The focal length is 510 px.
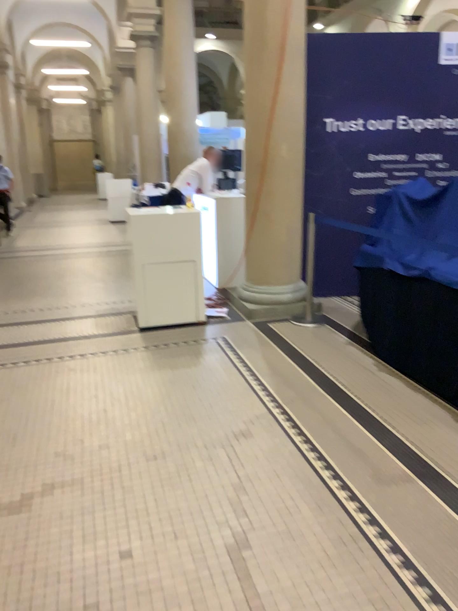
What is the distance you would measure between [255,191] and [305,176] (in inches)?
25.4

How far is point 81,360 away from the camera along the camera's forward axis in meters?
3.78

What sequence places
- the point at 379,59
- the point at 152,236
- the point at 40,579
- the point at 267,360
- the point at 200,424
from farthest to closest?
the point at 379,59 → the point at 152,236 → the point at 267,360 → the point at 200,424 → the point at 40,579

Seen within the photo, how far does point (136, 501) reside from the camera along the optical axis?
86.7 inches

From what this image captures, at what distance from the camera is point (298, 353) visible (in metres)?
3.84

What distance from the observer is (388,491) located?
223 cm

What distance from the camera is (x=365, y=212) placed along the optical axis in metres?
4.77

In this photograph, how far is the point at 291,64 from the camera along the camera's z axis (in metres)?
4.16

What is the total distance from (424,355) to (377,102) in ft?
8.89

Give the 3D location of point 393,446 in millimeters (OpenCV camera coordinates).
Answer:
(843, 751, 2600)

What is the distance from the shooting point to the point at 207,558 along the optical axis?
1.87m

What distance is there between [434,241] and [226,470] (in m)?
2.01

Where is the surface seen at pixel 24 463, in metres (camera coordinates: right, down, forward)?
(-1.00, 0.80, 2.50)

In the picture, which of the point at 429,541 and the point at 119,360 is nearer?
the point at 429,541

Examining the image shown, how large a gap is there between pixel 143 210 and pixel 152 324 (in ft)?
3.25

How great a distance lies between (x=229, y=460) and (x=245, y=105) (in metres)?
3.14

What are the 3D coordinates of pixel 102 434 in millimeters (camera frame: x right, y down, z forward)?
(-671, 725, 2734)

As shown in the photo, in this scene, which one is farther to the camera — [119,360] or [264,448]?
[119,360]

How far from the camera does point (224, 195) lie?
4.82 metres

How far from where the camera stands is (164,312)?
4426 mm

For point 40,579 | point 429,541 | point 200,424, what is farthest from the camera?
point 200,424

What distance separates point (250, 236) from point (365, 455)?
265 cm

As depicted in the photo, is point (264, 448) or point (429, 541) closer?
point (429, 541)
